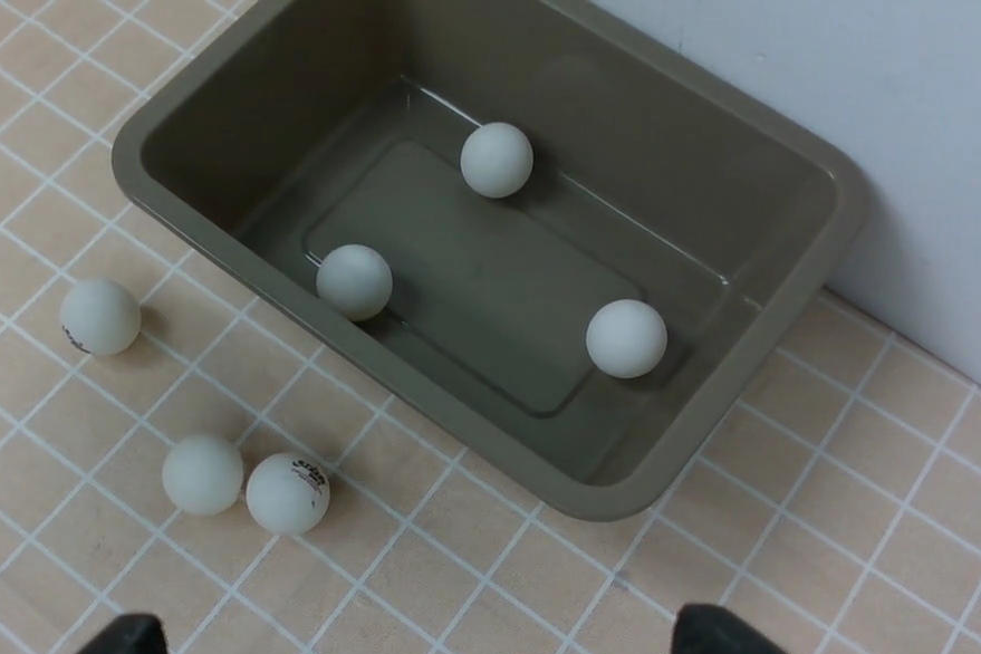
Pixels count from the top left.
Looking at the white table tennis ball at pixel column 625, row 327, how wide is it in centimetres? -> 4.0
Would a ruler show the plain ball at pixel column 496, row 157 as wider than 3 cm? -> Yes.
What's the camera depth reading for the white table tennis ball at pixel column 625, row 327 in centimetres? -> 51.2
